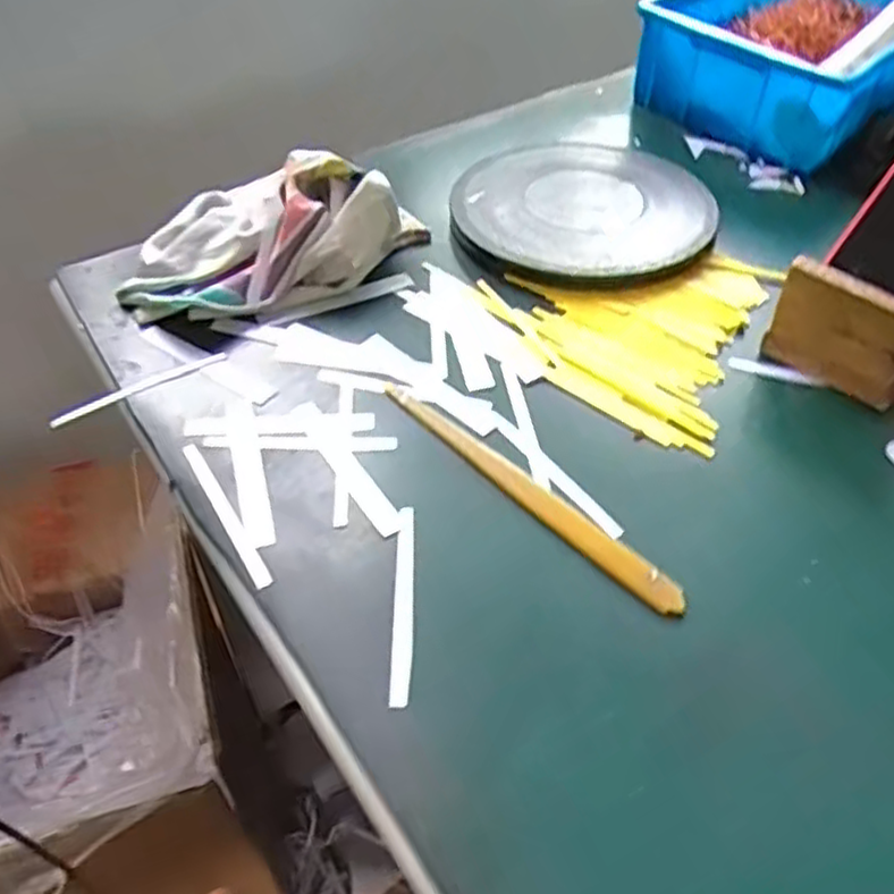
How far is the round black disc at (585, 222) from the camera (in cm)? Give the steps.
Opposite edges: (449, 212), (720, 212)
Physical size ≈ 21.4 cm
Size in the image = 720 − 449 = 271 px
Focal length ≈ 820 px
Depth = focal length × physical size ÷ size in the image = 820 × 21.4 ÷ 271 = 64.8 cm
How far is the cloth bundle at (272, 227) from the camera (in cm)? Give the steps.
Opposite edges: (123, 307), (391, 184)
Physical size ≈ 20.3 cm
Size in the image = √((391 − 123)² + (307 − 184)²) = 295 px
Depth = focal length × physical size ÷ size in the image = 820 × 20.3 ÷ 295 = 56.4 cm
